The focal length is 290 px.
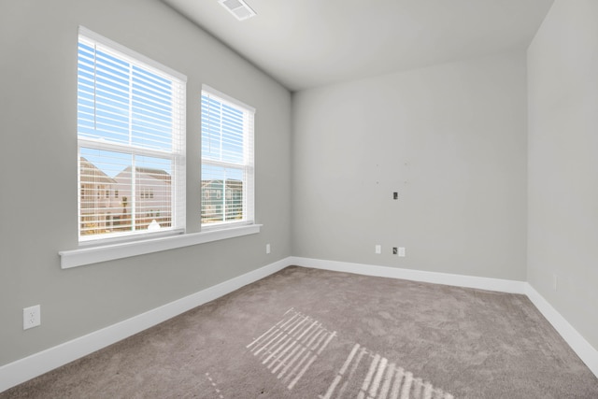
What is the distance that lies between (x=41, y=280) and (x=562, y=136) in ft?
12.6

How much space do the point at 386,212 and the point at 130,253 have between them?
304 cm

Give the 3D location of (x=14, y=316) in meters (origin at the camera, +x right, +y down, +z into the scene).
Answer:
(-1.63, 0.67, 1.65)

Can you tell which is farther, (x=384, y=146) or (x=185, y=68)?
(x=384, y=146)

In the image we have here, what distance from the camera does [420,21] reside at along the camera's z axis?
2.72 m

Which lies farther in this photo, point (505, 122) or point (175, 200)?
point (505, 122)

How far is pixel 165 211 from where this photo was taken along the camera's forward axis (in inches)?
103

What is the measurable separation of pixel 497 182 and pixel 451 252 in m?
0.98

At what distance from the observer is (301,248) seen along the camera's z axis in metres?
4.55

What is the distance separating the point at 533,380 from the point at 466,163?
241 centimetres

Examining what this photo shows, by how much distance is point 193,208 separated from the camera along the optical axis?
281cm

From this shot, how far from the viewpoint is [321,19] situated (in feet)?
8.86

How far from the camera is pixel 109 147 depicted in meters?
2.13

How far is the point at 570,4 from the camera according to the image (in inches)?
84.3

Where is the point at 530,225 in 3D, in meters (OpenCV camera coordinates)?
(2.51, 0.28, 3.12)

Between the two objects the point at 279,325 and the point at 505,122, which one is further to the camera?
the point at 505,122

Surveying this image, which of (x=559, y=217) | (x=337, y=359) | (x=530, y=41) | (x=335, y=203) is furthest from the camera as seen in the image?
(x=335, y=203)

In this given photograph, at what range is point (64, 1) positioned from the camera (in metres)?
1.86

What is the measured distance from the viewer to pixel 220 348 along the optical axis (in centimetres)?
208

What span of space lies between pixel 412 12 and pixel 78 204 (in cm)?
311

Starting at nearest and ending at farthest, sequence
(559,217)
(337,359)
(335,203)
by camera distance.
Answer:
(337,359)
(559,217)
(335,203)

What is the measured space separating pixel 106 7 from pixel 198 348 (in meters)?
2.56

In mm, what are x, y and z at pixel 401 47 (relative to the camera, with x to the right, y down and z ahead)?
(1136, -1691, 3195)
